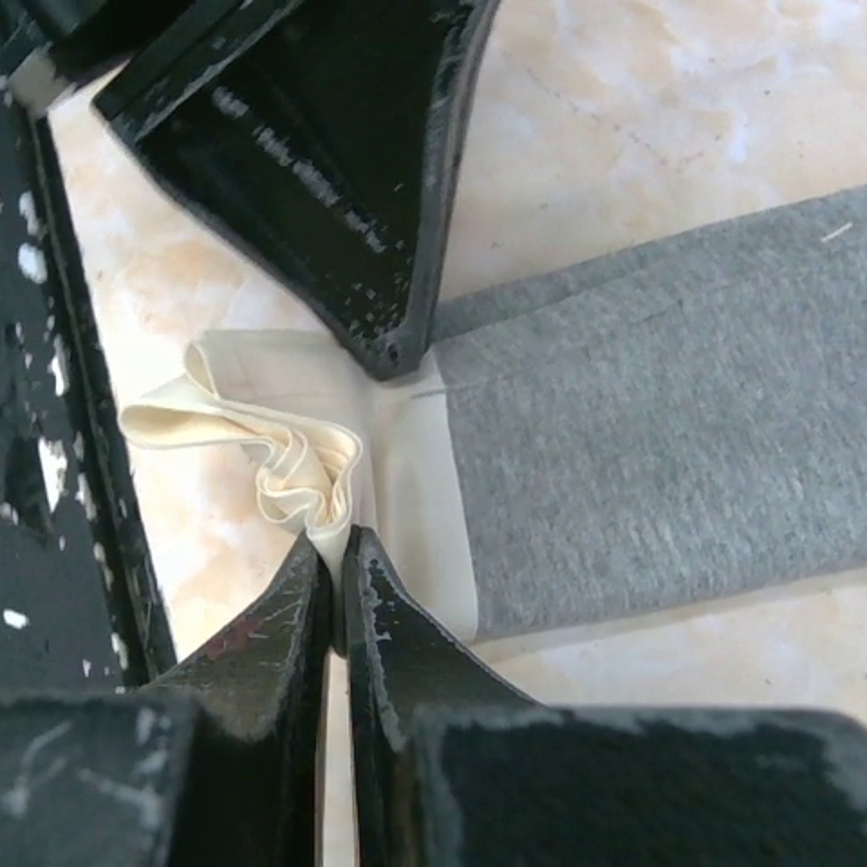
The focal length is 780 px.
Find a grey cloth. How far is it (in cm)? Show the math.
Location: (770, 401)
Edges: (766, 211), (853, 566)
Apparent span = sqrt((853 - 766)^2 + (566 - 211)^2) = 366 px
True span ≈ 9.5 cm
Depth = focal length * true span / apparent span = 780 * 9.5 / 366 = 20.2 cm
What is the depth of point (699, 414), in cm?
19.3
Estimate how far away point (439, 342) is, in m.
0.200
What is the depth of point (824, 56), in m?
0.226
